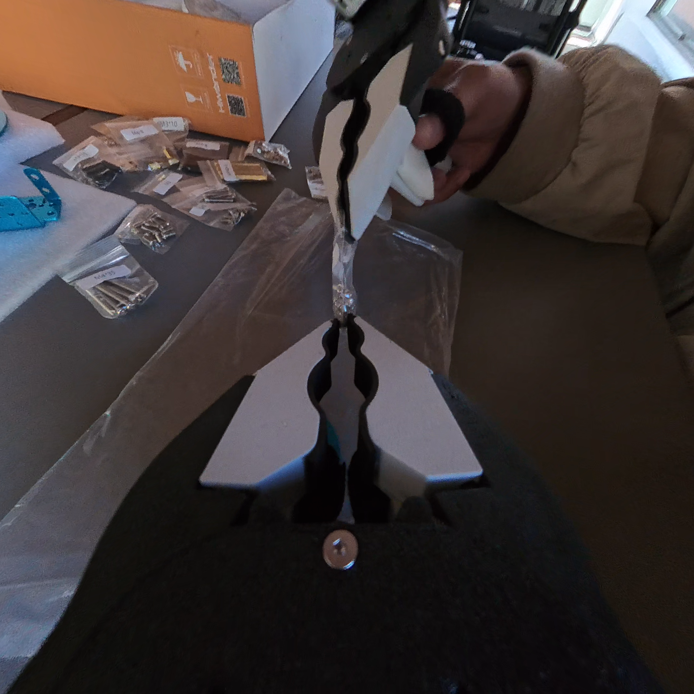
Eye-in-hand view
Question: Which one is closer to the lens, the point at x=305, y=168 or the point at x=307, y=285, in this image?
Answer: point at x=307, y=285

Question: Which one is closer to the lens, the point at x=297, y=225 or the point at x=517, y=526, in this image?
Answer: point at x=517, y=526

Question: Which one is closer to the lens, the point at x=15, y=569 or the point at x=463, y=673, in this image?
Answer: point at x=463, y=673

